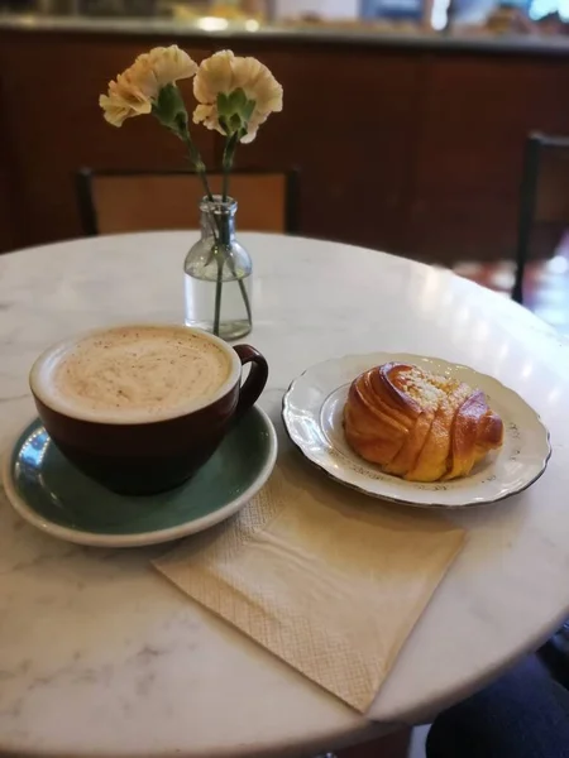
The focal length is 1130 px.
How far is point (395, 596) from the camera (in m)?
0.604
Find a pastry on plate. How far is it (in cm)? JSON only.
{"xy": [419, 423], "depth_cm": 67.7}
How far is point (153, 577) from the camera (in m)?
0.615
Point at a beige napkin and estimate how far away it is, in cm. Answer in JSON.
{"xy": [319, 579], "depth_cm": 61.3}
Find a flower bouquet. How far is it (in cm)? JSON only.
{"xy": [233, 119], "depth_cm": 76.5}
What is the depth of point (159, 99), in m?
0.755
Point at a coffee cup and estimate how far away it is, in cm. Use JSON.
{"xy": [143, 402], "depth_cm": 62.7}
